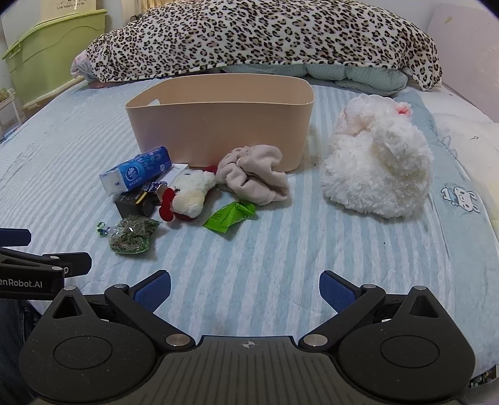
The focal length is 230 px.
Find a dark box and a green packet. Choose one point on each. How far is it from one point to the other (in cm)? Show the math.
Dark box: pixel (134, 202), depth ≈ 27.1 cm
Green packet: pixel (229, 214), depth ≈ 26.9 cm
Offset in the image plane ≈ 12.3 cm
Depth offset = 27.1 − 26.9 = 0.2 cm
Total distance = √(offset in the image plane² + depth offset²) = √(12.3² + 0.2²) = 12.3 cm
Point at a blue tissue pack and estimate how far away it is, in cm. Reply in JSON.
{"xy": [135, 174], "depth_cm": 27.8}
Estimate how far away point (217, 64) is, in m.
0.67
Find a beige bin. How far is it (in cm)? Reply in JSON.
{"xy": [218, 127], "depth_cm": 29.5}
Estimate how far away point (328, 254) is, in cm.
25.8
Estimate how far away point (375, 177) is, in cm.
26.0
